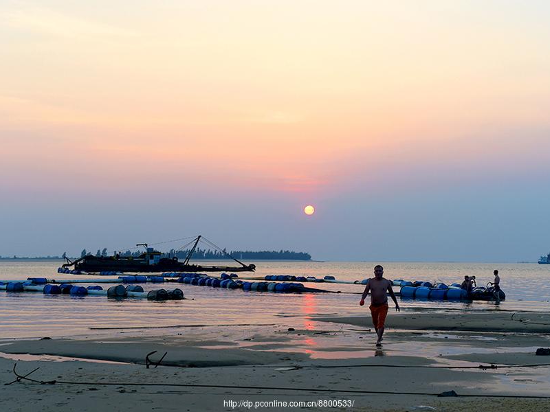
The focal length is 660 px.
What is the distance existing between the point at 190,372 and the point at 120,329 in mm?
11762

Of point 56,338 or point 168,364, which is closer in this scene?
point 168,364

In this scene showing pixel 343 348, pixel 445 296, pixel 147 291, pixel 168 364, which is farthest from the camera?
pixel 147 291

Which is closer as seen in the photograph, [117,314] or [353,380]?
[353,380]

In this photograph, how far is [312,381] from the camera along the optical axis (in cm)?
1258

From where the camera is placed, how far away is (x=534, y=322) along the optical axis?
27008mm

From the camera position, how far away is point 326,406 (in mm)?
10512

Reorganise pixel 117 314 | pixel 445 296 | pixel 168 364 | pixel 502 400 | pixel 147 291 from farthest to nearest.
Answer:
pixel 147 291, pixel 445 296, pixel 117 314, pixel 168 364, pixel 502 400

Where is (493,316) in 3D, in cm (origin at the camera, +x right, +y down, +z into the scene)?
(1027, 518, 3087)

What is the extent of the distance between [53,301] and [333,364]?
3458cm

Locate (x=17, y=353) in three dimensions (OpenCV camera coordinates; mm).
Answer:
(-6700, 3841, 17325)

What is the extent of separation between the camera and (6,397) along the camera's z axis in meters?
11.4

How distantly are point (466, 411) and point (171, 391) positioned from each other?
16.6ft

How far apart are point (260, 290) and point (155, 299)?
71.1 ft

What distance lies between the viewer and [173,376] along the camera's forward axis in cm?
1328

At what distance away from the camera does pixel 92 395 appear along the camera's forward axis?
11456 mm

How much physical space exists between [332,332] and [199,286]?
5402 centimetres

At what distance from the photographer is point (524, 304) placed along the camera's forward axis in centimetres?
4536

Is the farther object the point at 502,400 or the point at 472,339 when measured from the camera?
the point at 472,339

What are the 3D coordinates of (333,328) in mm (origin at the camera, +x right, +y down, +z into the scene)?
(2187, 4568, 24578)

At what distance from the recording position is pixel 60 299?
47.6 metres

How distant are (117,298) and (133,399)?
39005 mm

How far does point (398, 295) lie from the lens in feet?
187
